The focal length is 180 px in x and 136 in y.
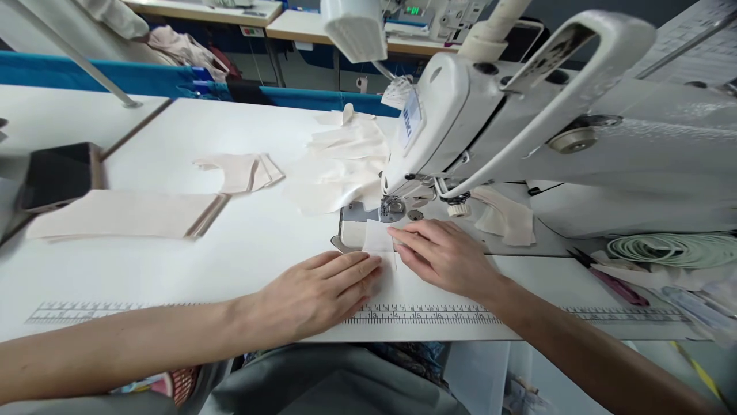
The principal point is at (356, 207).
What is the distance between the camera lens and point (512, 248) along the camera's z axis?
274 mm

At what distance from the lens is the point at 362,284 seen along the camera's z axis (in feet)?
0.604

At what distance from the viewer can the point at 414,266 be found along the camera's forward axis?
0.703 feet

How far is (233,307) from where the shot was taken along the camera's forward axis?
6.17 inches

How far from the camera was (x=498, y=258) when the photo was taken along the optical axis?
26.2cm

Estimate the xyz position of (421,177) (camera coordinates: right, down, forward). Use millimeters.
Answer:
(51, -31, 143)

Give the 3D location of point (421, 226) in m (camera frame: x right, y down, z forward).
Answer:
(0.076, 0.028, 0.214)

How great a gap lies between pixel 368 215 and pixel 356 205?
29 millimetres

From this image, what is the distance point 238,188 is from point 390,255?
256 mm

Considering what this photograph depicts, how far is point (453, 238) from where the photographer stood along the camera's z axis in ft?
0.661

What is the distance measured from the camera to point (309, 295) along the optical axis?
0.155 meters

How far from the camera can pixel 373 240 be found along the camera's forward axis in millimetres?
258

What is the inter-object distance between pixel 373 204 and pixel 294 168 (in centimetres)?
16.1

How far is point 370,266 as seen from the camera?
19.3 cm

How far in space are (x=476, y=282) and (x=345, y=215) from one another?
0.615ft

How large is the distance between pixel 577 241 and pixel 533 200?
100 millimetres

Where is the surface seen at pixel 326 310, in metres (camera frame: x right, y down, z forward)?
(-0.025, 0.112, 0.150)
